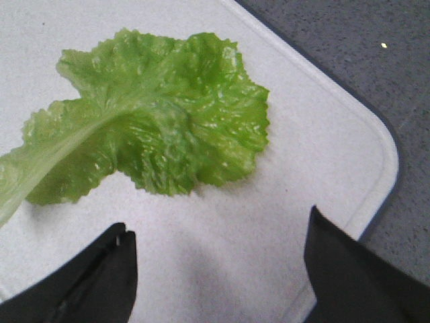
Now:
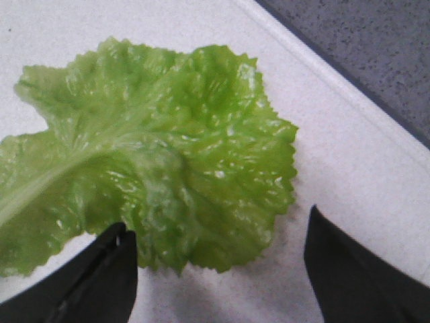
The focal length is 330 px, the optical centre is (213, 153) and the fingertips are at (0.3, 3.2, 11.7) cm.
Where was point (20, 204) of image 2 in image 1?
[69, 148]
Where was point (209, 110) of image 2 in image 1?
[203, 81]
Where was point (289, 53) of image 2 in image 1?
[262, 39]
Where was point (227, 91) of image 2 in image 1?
[216, 67]
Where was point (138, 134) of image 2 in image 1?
[152, 97]
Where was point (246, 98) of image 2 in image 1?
[231, 72]
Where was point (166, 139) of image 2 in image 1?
[173, 101]
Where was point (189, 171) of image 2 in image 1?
[191, 123]
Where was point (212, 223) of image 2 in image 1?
[211, 157]
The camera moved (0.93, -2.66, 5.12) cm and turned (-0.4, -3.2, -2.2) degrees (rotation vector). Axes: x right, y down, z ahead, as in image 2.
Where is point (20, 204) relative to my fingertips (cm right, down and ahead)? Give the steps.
In image 1: (69, 148)
Lens distortion: small
Without the rotation = (69, 148) rotated by (0.4, 3.2, 2.2) degrees = (91, 141)
Parallax in x = 91 - 20 = 71 px
Pixels from centre = 91 - 213 = -122 px
Depth = (focal length * move right - pixels from centre * move ahead) / parallax = (330 * 0.93 - (-122) * 5.12) / 71 = (306.9 - (-624.64)) / 71 = 931.54 / 71 = 13.1 cm
Right of the camera = (x - centre x) * depth / focal length = (20 - 213) * 13.1 / 330 = -7.7 cm
Down from the camera = (y - centre y) * depth / focal length = (204 - 153) * 13.1 / 330 = 2.0 cm
Offset = (right, down, depth) - fingertips = (-7.7, 2.0, 13.1) - (0.3, 3.2, 11.7) = (-8.0, -1.2, 1.4) cm
Between the fingers? no
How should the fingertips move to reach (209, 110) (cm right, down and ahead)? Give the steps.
In image 1: (203, 81)
Lens distortion: small
Without the rotation = (203, 81) rotated by (0.4, 3.2, 2.2) degrees = (224, 79)
Parallax in y = 79 - 110 = -31 px
Pixels from centre = 79 - 153 = -74 px
Depth = (focal length * move down - pixels from centre * move ahead) / parallax = (330 * (-2.66) - (-74) * 5.12) / (-31) = (-877.8 - (-378.88)) / (-31) = -498.92 / (-31) = 16.1 cm
Right of the camera = (x - centre x) * depth / focal length = (209 - 213) * 16.1 / 330 = -0.2 cm
Down from the camera = (y - centre y) * depth / focal length = (110 - 153) * 16.1 / 330 = -2.1 cm
Offset = (right, down, depth) - fingertips = (-0.2, -2.1, 16.1) - (0.3, 3.2, 11.7) = (-0.5, -5.3, 4.4) cm
Between the fingers? no
